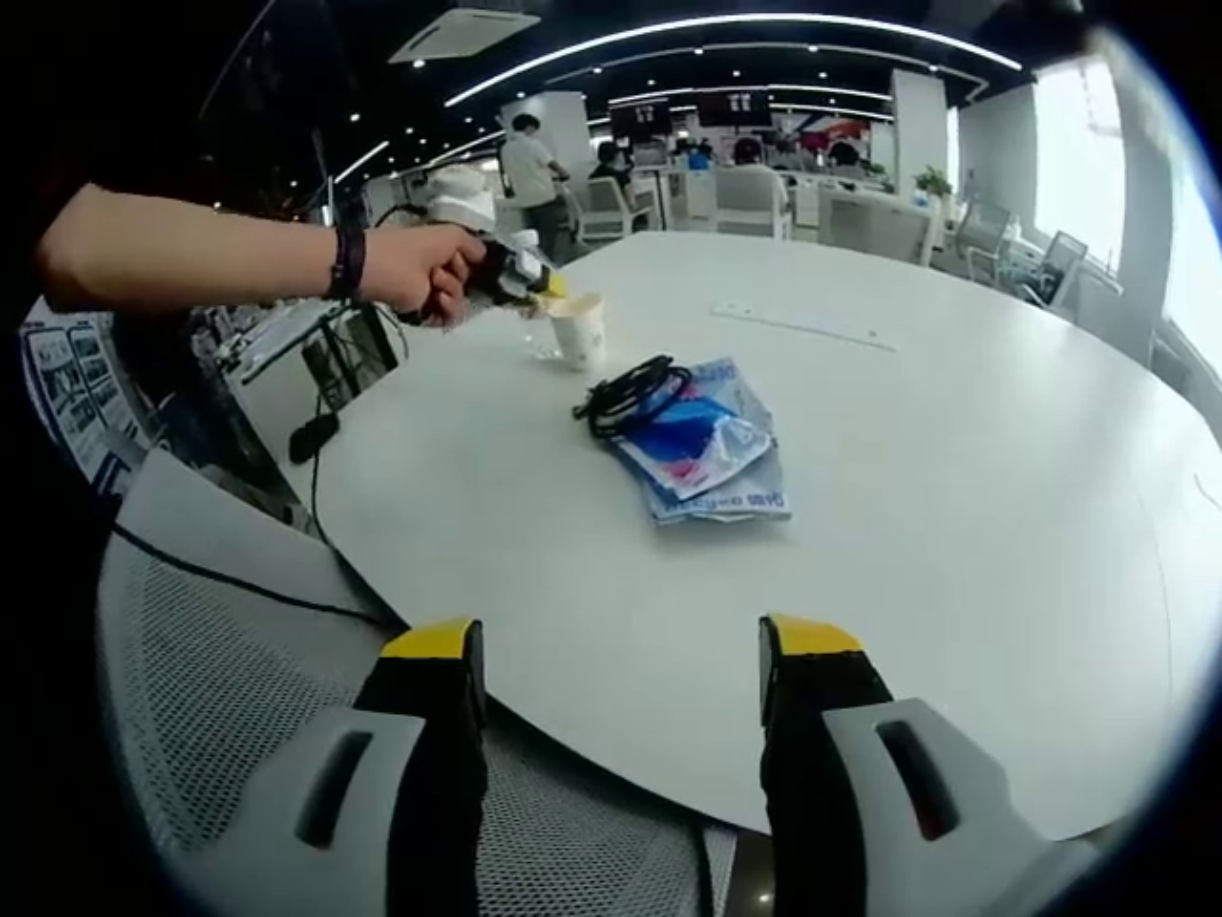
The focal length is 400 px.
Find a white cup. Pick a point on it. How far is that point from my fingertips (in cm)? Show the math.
Where the fingertips would meet: pixel (652, 614), depth ≈ 12.8 cm
White cup: pixel (579, 329), depth ≈ 47.0 cm
Forward = object depth − fingertip depth = 47.0 − 12.8 = 34.2 cm
Right of the fingertips ≈ -5.9 cm
Down from the fingertips ≈ -20.0 cm
Distance = √(forward² + right² + down²) = √(34.2² + (-5.9)² + (-20.0)²) = 40.1 cm
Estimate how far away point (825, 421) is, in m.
0.371
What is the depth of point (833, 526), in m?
0.278
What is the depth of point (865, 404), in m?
0.381
